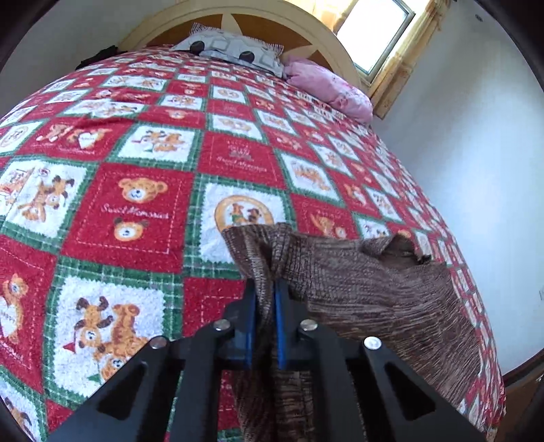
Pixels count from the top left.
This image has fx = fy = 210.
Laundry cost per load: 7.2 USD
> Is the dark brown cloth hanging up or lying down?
It's lying spread out on the bed with some wrinkles.
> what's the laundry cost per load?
It's 7.2 USD per load.
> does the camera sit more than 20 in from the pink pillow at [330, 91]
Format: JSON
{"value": true}
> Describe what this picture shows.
A bed with a red, white and green teddy bear patterned bedspread, a dark brown cloth lying on it, pillows at the far end, and dark gripper fingers in the foreground.
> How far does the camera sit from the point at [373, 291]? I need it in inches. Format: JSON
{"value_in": 6.1}
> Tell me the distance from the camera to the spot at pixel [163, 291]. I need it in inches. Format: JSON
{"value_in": 4.4}
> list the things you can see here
A bed with a curved headboard, a teddy bear bedspread, a brown cloth, a pink pillow, a patterned pillow, a curtain, a window and black gripper fingers.
